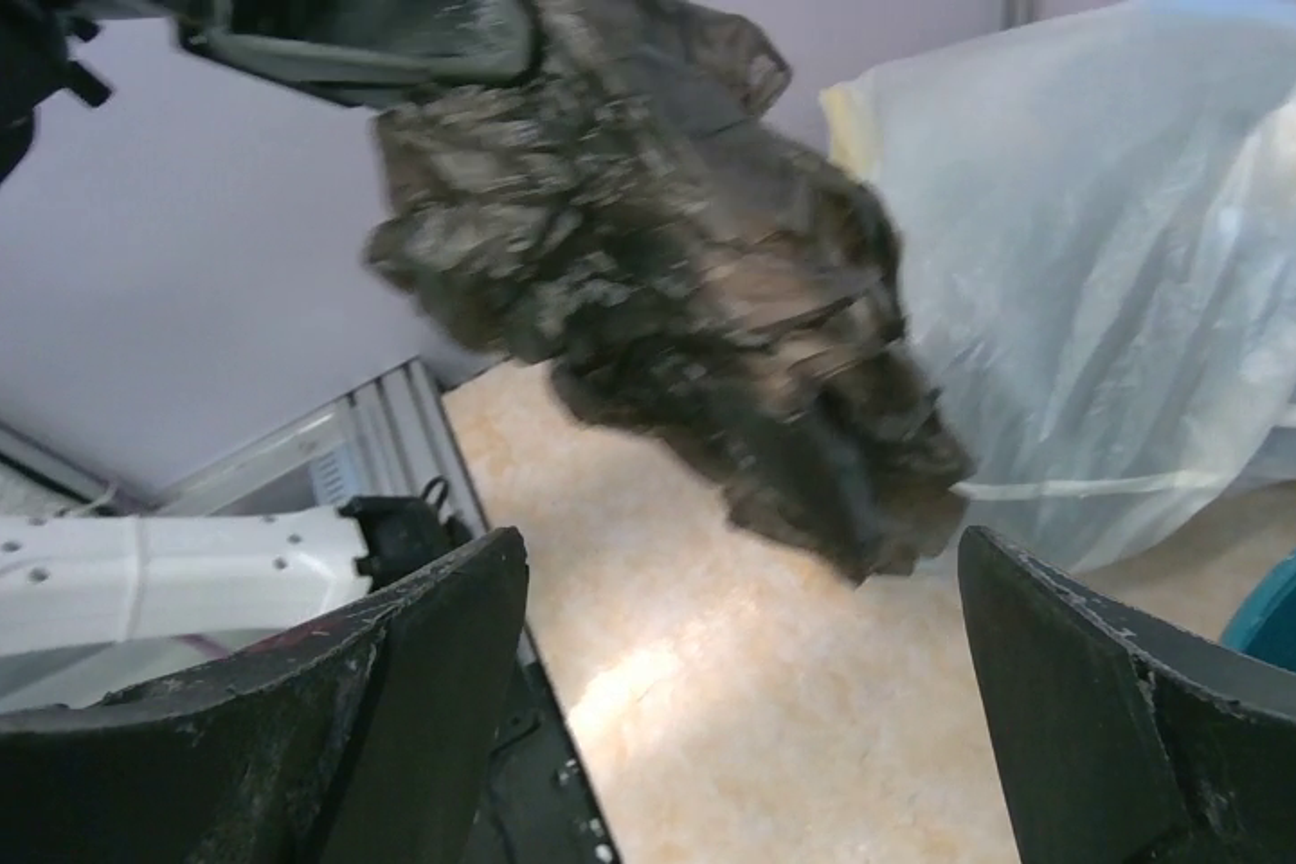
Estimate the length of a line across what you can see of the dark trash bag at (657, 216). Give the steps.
Real size ≈ 13.3 cm
Endpoints: (460, 86), (933, 398)
Size in pixels = √((933 - 460)² + (398 - 86)²) = 567 px
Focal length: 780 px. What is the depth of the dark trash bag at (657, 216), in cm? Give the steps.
Distance = focal length · real size / size in pixels = 780 · 13.3 / 567 = 18.3 cm
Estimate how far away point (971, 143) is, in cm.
47.1
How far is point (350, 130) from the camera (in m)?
0.60
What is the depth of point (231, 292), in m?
0.64
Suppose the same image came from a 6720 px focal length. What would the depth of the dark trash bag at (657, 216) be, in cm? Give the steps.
Distance = focal length · real size / size in pixels = 6720 · 13.3 / 567 = 157.6 cm
